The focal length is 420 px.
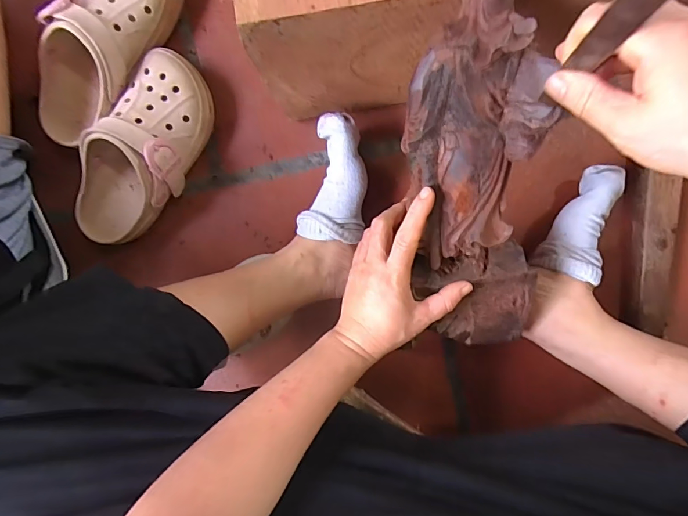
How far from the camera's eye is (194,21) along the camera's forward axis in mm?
538

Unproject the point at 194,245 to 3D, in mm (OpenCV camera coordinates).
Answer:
(-204, -17, 584)

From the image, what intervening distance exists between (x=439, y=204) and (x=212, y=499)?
0.927 feet

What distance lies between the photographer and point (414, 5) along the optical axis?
1.045 ft

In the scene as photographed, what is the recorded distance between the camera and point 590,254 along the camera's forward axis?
459 millimetres

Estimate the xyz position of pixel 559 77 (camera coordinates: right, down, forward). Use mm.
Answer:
(135, -113, 256)

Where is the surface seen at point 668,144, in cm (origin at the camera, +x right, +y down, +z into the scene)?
(17.3, -6.0, 21.7)

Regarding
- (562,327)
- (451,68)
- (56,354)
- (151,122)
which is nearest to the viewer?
(451,68)

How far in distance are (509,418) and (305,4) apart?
55.3cm

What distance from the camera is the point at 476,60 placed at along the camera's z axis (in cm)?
28.9

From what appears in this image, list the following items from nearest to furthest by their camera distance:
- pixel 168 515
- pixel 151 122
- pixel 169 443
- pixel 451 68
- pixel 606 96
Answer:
pixel 606 96, pixel 168 515, pixel 451 68, pixel 169 443, pixel 151 122

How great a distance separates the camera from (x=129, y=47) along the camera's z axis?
49.8cm

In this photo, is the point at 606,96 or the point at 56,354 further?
the point at 56,354

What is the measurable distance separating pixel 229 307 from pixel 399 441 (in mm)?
213

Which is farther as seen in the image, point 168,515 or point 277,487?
point 277,487

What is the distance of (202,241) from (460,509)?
439 millimetres

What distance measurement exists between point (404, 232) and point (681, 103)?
0.20 meters

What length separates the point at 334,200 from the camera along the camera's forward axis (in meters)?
0.48

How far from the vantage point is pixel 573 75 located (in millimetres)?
250

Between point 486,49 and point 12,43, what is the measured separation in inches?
21.79

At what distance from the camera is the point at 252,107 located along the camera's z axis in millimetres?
541

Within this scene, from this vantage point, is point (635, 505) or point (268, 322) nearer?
point (635, 505)

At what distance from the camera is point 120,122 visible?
19.15 inches
